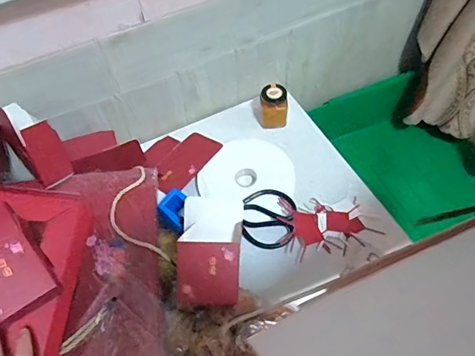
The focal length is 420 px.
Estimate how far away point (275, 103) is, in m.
0.809
